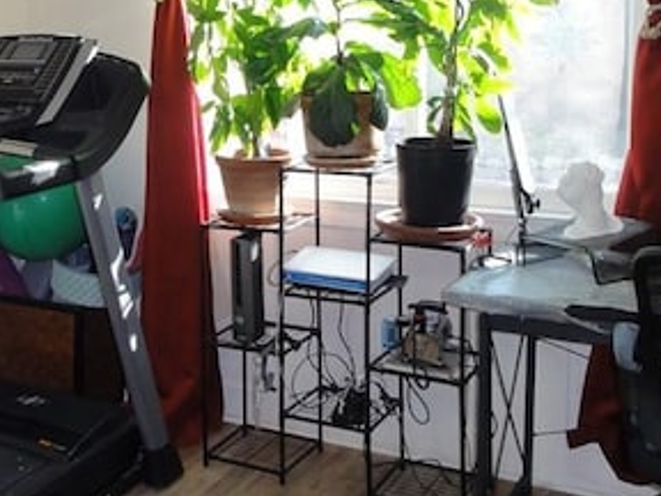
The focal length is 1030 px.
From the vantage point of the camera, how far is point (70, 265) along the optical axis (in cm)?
374

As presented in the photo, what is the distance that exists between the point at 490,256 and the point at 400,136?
2.36 feet

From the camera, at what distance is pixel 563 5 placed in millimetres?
3382

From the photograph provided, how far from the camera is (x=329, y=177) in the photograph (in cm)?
375

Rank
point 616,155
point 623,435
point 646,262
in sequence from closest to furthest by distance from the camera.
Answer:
point 646,262 → point 623,435 → point 616,155

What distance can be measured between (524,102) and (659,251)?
136 cm

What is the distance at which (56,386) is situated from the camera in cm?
375

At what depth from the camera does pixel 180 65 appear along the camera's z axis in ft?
11.6

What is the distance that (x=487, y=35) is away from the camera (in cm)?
313

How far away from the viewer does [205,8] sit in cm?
331

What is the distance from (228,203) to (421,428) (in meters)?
1.00

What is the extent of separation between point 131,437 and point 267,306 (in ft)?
2.37

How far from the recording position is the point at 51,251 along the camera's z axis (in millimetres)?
3667

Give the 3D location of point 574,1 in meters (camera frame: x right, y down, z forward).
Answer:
(0.77, -0.79, 3.36)

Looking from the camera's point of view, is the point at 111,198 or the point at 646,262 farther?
the point at 111,198

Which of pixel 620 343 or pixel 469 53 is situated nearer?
pixel 620 343

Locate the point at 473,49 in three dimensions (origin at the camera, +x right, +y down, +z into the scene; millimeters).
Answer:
(429, -601, 3154)

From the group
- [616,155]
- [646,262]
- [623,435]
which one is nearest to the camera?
[646,262]

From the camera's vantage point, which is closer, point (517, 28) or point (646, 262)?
point (646, 262)

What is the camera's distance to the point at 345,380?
148 inches

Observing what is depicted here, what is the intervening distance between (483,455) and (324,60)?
4.18 ft

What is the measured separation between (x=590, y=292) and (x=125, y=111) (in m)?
1.36

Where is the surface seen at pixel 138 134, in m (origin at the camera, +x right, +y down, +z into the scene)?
(-0.73, -0.43, 3.89)
